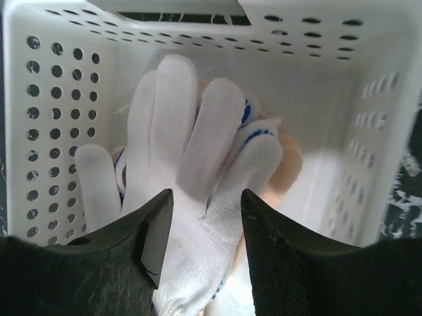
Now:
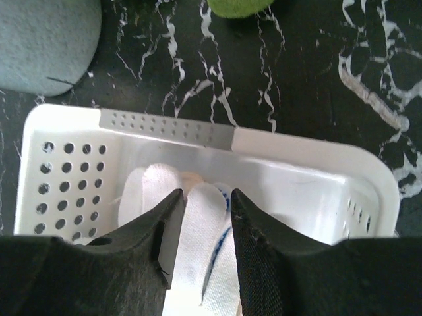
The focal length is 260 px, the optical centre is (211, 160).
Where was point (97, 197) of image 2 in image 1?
[93, 112]
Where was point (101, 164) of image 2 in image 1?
[95, 75]
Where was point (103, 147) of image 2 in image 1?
[96, 55]
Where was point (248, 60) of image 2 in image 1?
out of view
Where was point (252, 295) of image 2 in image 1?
on the gripper
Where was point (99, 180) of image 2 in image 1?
[94, 94]
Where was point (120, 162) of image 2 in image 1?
[116, 75]
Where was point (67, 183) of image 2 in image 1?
[59, 89]
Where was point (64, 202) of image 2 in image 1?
[58, 111]
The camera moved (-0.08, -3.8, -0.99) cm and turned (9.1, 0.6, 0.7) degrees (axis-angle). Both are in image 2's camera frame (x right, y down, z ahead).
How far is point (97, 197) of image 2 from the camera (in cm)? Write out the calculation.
Same point in image 1: (93, 112)
Lens distortion: small
With the camera's turn undone = (93, 112) rotated by (-9.1, -0.6, -0.7) degrees = (91, 155)
Shift in y = 155 - 197 = -42 px
Pixels from centre = 155 - 160 = -5 px
Depth = (focal length * move down - pixels from centre * move ahead) / shift = (260 * (-3.8) - (-5) * (-0.99)) / (-42) = (-988 - 4.95) / (-42) = -992.95 / (-42) = 23.6 cm
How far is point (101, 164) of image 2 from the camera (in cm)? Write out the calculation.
Same point in image 1: (95, 75)
Lens distortion: small
With the camera's turn undone = (95, 75) rotated by (-9.1, -0.6, -0.7) degrees = (95, 120)
Shift in y = 120 - 164 = -44 px
Pixels from centre = 120 - 160 = -40 px
Depth = (focal length * move down - pixels from centre * move ahead) / shift = (260 * (-3.8) - (-40) * (-0.99)) / (-44) = (-988 - 39.6) / (-44) = -1027.6 / (-44) = 23.4 cm
